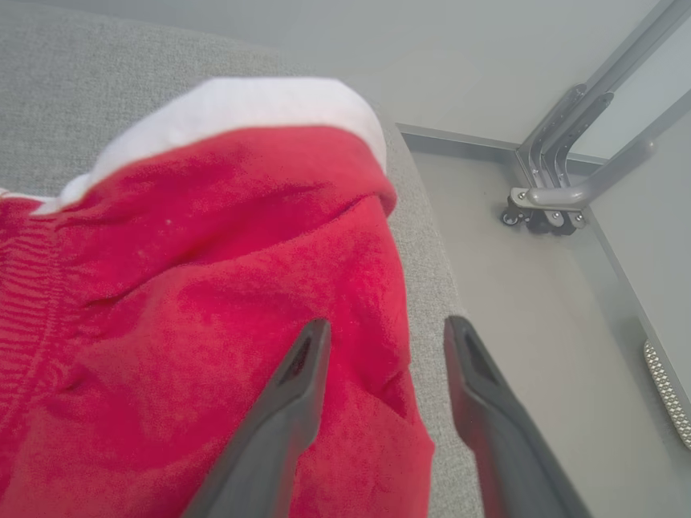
What's the distance from my viewpoint to the pale floor located at x=557, y=310 in cm? The camera is 74.1 cm from the pale floor located at x=557, y=310.
Given point x=153, y=11 and point x=622, y=62, return the one closer to the camera. Point x=153, y=11 sits closer.
Which one is closer up, point x=497, y=218 or point x=15, y=75? It's point x=15, y=75.
How much distance separates the camera from point x=559, y=143 in cm? Around 85.1 cm.
Is point x=589, y=366 at less than 51 cm from the camera? No
Depth of point x=82, y=119 from the viewer in cm? Estimated at 19.5 cm.
Work out how far point x=559, y=143 is from the pale floor located at x=557, y=310. Give it in cm. Roughly 37.6 cm in a straight line.
